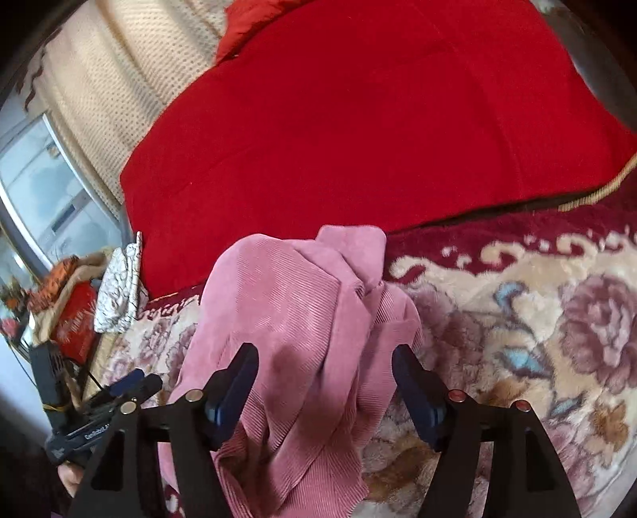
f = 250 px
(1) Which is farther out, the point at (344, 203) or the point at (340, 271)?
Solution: point at (344, 203)
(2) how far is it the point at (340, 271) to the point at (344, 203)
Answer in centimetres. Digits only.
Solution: 21.8
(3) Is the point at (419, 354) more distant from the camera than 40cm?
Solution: no
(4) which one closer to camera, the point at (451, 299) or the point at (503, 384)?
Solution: point at (503, 384)
